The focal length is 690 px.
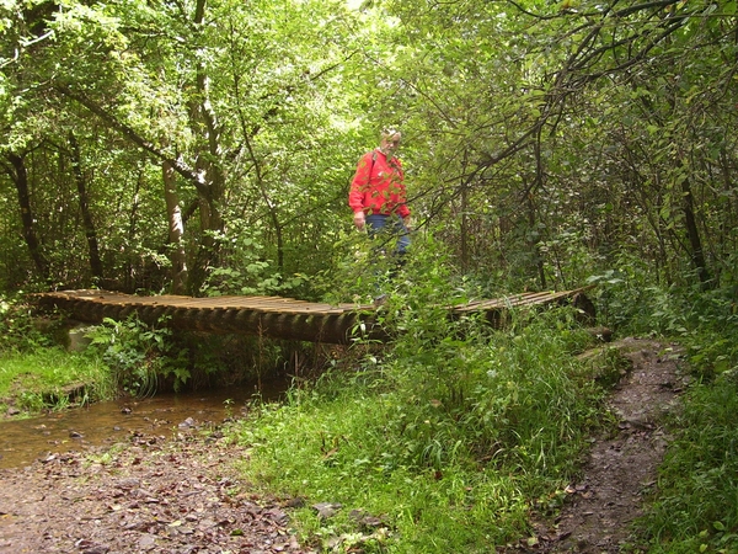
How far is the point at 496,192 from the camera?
7258 millimetres

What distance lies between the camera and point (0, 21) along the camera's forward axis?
7.07m

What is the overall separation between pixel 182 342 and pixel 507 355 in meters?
5.44

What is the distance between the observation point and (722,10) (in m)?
3.07

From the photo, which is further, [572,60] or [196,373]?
[196,373]

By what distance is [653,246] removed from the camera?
22.9 feet

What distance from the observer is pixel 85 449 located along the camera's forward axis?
592 centimetres

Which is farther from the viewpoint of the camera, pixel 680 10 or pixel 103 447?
pixel 103 447

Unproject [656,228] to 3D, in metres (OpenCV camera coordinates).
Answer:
(2.25, -0.38, 5.44)

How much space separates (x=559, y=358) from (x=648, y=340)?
0.98 meters

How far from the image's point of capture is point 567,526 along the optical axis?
3656 millimetres

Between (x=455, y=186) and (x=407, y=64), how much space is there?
2.46 feet

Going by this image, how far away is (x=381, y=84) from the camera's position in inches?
304

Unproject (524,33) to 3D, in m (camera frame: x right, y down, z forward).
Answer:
(0.80, -1.25, 3.55)

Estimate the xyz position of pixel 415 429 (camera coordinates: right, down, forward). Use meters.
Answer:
(0.31, 1.03, 4.68)

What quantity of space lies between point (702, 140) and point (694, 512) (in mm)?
2063

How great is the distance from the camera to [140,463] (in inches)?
215

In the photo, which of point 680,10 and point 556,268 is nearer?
point 680,10

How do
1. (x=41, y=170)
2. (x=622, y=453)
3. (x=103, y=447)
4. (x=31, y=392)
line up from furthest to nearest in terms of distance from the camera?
(x=41, y=170) → (x=31, y=392) → (x=103, y=447) → (x=622, y=453)

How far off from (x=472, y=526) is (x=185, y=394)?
220 inches

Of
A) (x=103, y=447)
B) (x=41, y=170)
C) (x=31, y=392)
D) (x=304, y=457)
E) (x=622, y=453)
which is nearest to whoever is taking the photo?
(x=622, y=453)

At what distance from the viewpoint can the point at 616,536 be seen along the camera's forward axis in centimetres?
346

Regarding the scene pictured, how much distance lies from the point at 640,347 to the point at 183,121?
6.97 meters
